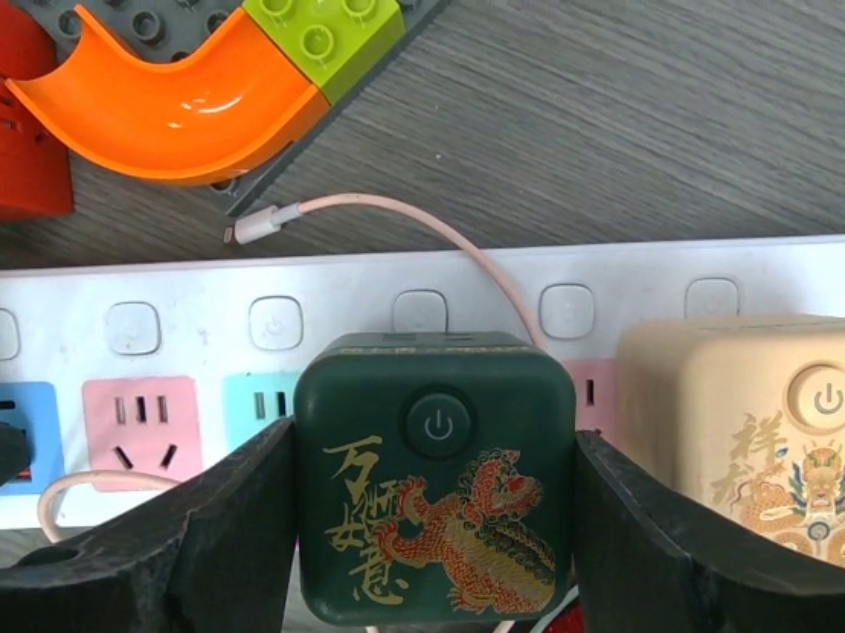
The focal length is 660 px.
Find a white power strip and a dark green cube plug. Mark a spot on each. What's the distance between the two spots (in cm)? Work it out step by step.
White power strip: pixel (197, 313), depth ≈ 19.1 cm
Dark green cube plug: pixel (433, 475), depth ≈ 12.8 cm
Offset in the image plane ≈ 7.9 cm
Depth offset = 19.1 - 12.8 = 6.3 cm
Straight-line distance = √(offset in the image plane² + depth offset²) = √(7.9² + 6.3²) = 10.1 cm
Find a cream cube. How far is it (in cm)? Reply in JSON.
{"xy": [783, 443], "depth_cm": 13.3}
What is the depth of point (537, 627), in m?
0.205
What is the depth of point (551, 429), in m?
0.129
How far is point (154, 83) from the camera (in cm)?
18.8
